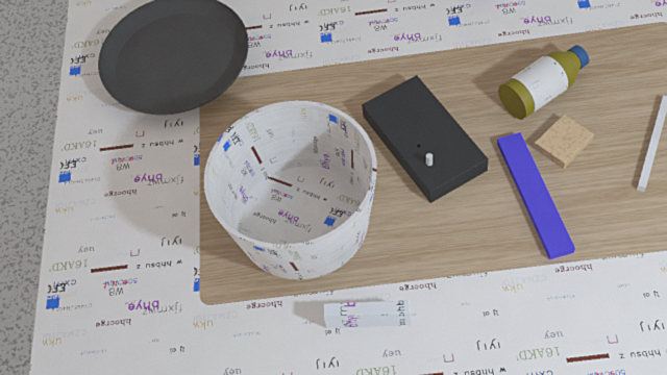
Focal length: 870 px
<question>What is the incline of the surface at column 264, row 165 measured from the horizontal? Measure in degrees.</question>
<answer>81 degrees</answer>
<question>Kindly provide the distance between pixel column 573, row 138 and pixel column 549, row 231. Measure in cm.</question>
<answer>14 cm</answer>
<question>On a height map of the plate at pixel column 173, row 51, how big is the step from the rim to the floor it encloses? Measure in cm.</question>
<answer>2 cm</answer>
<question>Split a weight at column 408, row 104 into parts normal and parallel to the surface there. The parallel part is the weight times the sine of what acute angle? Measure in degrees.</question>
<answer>0 degrees</answer>
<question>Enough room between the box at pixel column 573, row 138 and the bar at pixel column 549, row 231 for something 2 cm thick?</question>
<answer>nope</answer>
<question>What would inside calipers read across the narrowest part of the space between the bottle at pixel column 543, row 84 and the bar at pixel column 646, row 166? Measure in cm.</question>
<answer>10 cm</answer>
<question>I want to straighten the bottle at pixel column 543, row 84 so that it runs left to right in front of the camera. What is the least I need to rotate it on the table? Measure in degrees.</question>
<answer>36 degrees</answer>
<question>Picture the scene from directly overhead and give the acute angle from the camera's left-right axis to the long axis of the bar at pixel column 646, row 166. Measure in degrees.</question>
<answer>67 degrees</answer>
